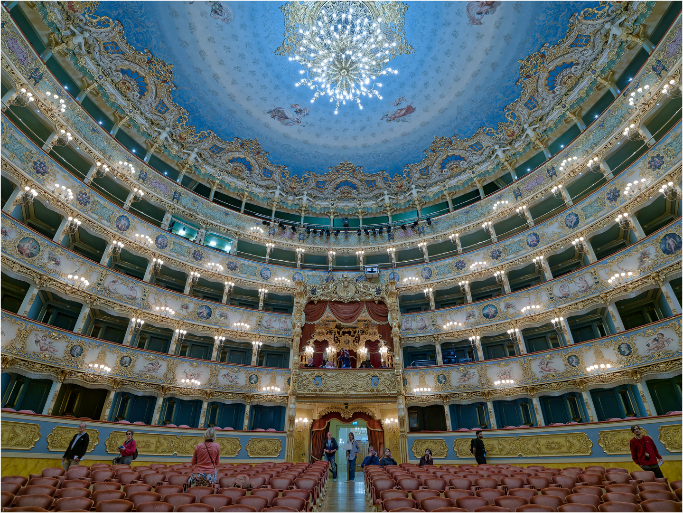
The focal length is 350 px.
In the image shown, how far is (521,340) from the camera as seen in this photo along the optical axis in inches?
757

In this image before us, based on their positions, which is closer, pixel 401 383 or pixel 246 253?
pixel 401 383

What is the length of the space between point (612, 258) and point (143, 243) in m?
24.4

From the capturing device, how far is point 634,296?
17172 millimetres

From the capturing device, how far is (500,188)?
25859 mm

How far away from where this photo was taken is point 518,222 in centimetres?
2462

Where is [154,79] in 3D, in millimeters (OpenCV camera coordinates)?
(-11689, -11023, 21859)

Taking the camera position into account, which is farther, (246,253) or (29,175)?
(246,253)

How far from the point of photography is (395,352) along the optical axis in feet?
70.4

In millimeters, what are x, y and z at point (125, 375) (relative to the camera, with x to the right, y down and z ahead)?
(-10340, 5703, 16750)

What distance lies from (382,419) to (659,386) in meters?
13.6

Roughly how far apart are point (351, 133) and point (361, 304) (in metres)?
13.7

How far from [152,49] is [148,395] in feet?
66.2

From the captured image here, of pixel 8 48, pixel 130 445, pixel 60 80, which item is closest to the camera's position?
pixel 130 445

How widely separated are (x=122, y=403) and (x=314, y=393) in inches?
421

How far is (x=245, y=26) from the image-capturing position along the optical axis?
2183 cm

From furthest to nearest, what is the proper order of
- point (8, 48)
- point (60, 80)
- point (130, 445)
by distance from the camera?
point (60, 80), point (8, 48), point (130, 445)

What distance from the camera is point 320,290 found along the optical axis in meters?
23.4

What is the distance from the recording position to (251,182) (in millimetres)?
28406

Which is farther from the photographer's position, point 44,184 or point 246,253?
point 246,253

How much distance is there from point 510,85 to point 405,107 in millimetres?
6995

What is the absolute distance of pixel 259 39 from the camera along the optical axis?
22516mm

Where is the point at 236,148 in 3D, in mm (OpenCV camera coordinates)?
(-8011, -8173, 26656)
